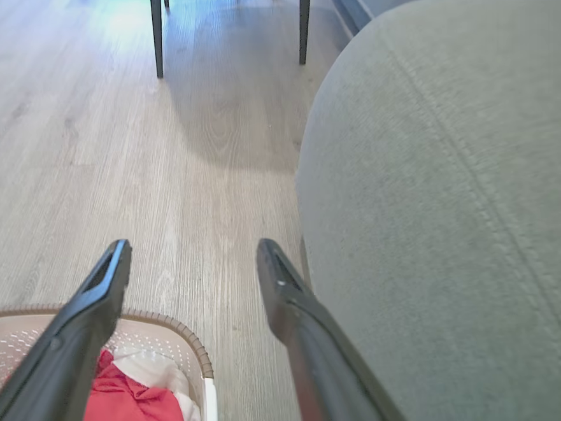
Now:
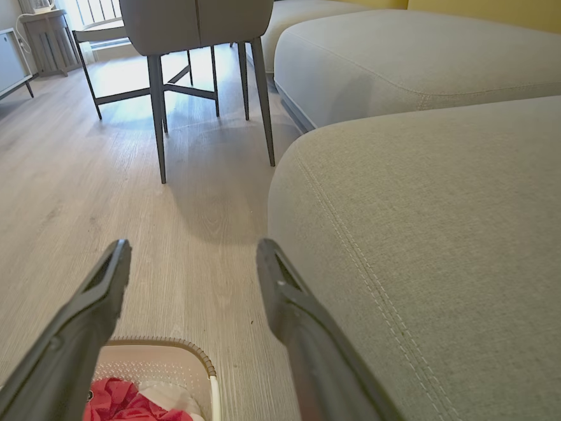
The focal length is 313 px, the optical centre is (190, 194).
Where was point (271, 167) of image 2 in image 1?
[301, 65]
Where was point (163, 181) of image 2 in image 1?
[160, 76]
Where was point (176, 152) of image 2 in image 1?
[178, 37]
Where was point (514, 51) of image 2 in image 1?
out of view
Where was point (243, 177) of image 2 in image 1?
[262, 77]
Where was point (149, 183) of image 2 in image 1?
[142, 76]
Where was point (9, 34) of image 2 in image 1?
out of view
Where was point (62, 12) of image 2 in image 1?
out of view
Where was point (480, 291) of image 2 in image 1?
out of view
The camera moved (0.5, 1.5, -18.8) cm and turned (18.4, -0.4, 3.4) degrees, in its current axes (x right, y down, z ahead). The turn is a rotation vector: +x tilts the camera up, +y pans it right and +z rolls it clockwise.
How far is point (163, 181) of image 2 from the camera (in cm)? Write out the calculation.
Match in image 1: (160, 76)
Lens distortion: small
Corrected for the turn = (160, 76) rotated by (-18.4, 0.4, -3.4) degrees = (160, 183)
Parallax in x = 160 − 163 = -3 px, too small to triangulate
Depth by eye ≈ 110.1 cm
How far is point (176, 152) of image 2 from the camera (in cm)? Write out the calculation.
Match in image 1: (178, 37)
Lens distortion: small
Corrected for the turn = (178, 37) rotated by (-18.4, 0.4, -3.4) degrees = (176, 149)
Parallax in y = 149 − 152 = -3 px, too small to triangulate
Depth by eye ≈ 128.4 cm
